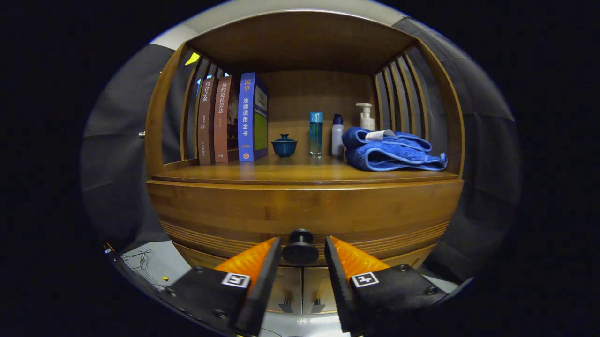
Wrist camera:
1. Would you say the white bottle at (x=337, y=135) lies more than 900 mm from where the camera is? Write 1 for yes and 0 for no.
0
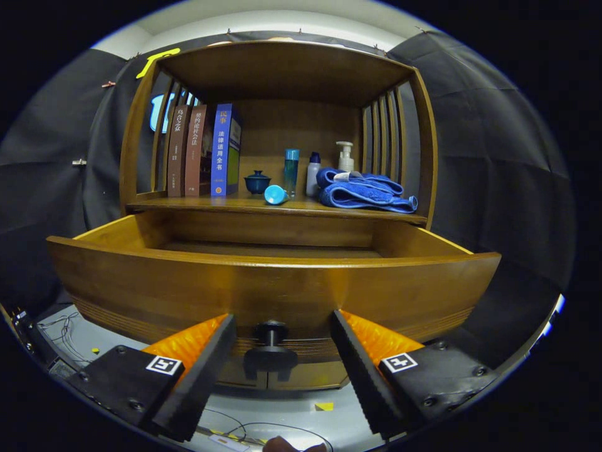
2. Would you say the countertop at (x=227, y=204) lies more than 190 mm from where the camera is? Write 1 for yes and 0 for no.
1
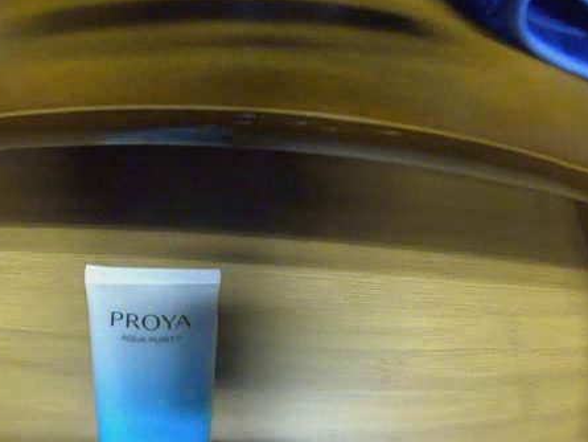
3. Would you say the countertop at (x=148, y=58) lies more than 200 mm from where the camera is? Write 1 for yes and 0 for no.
0
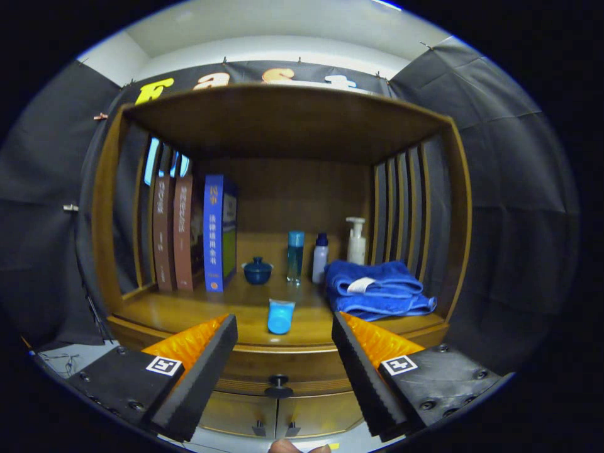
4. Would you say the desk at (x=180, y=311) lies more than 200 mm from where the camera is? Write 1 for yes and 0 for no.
1
